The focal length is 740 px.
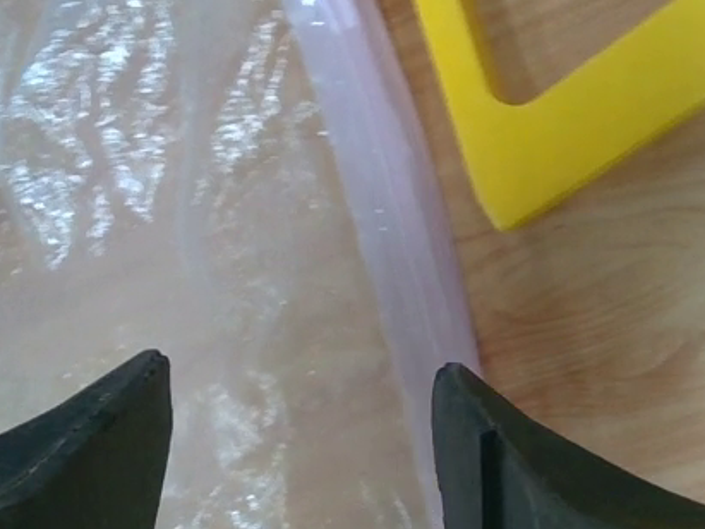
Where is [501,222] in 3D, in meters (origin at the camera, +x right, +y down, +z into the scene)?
(0.032, -0.009, 0.160)

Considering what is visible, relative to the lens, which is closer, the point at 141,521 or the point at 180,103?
the point at 141,521

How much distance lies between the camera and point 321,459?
0.20 meters

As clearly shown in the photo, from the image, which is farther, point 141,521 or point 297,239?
point 297,239

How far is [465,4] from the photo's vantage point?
162mm

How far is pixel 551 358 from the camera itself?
173 mm

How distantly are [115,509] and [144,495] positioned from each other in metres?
0.02

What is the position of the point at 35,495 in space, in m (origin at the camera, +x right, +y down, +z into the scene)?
(-0.035, 0.026, 0.080)

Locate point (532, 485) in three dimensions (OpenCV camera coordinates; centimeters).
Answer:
(2.0, 2.4, 8.1)

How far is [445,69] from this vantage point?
0.532ft

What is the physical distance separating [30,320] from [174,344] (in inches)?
2.42

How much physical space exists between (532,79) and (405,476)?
0.339ft

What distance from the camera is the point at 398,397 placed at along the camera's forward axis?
0.19m

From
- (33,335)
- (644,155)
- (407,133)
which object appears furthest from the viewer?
(33,335)

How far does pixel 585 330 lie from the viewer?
0.17 meters

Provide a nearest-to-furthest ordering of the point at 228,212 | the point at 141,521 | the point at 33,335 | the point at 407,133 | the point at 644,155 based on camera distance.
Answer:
the point at 141,521
the point at 644,155
the point at 407,133
the point at 228,212
the point at 33,335

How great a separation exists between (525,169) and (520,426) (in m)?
0.07

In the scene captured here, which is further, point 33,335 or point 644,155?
point 33,335

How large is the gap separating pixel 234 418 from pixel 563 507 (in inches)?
5.99

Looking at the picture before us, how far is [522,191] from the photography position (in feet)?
0.52

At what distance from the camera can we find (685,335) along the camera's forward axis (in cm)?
16.1

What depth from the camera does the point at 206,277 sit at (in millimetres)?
213
